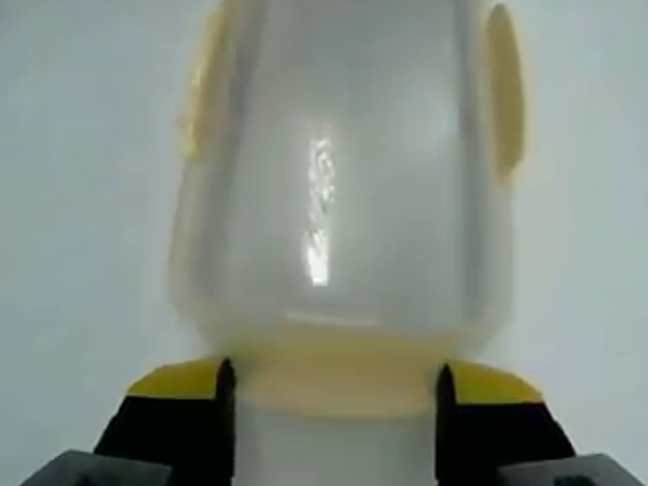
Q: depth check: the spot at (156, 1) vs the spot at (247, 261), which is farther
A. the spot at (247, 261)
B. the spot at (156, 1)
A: B.
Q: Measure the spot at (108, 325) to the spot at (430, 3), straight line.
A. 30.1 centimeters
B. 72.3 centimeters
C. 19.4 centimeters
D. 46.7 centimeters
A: C.
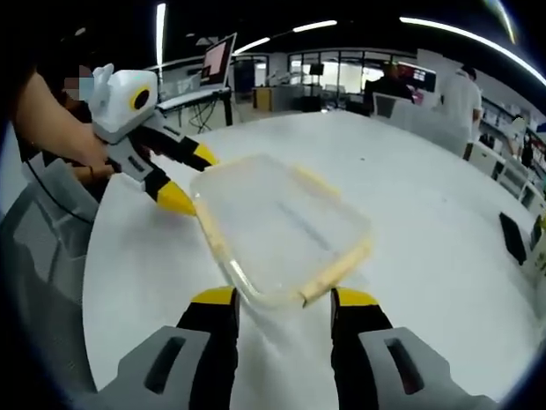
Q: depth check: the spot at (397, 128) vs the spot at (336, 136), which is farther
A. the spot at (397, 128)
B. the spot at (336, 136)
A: A.
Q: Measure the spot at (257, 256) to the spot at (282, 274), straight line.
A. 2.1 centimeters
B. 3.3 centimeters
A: B.
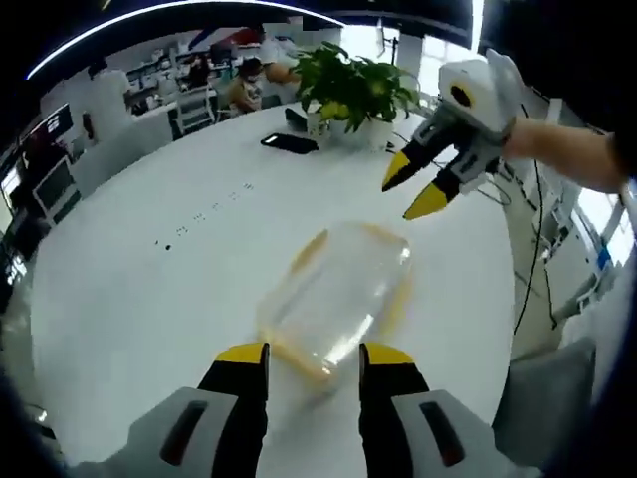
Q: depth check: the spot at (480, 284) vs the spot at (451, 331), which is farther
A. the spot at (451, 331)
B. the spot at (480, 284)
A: B.
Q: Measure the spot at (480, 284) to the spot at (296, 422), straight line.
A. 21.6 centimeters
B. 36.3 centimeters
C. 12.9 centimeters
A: B.
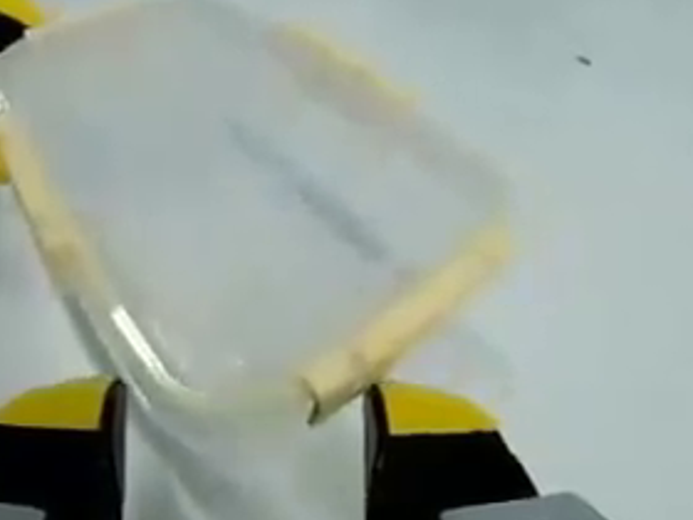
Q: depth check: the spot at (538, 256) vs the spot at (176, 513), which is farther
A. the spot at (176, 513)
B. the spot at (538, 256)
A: B.
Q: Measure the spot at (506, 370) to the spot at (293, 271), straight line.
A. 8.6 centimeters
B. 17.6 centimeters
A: A.
